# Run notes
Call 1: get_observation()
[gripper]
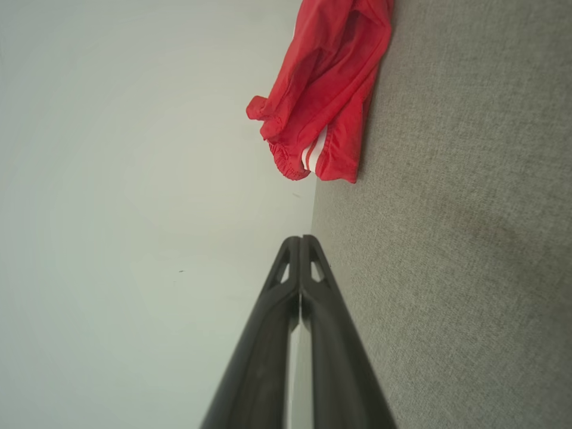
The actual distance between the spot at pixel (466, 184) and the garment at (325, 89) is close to 118 mm.
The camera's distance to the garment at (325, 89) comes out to 203 mm.
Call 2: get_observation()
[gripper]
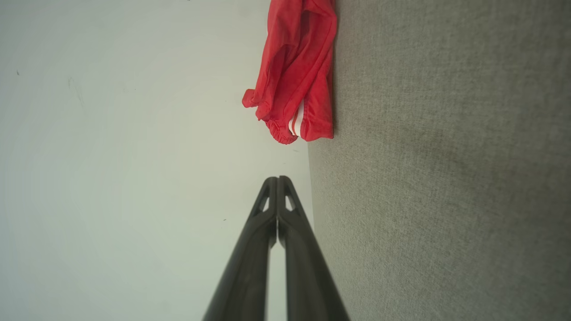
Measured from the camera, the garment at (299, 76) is 203 mm away.
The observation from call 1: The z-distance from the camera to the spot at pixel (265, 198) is 580 mm.
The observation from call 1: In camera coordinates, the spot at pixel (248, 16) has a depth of 439 mm.
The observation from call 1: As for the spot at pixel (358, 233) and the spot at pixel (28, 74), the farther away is the spot at pixel (28, 74).
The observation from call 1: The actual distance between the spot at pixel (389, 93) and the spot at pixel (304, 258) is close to 148 mm.
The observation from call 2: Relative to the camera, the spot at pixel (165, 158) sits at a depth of 537 mm.
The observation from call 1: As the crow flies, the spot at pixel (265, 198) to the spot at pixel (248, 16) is 301 mm.
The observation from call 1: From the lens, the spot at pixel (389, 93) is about 188 mm away.
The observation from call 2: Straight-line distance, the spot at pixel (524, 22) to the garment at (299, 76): 153 mm.
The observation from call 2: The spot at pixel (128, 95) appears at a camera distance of 469 mm.
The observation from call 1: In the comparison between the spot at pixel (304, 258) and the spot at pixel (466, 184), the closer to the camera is the spot at pixel (304, 258).
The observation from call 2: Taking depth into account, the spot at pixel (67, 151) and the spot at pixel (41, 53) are 215 mm apart.
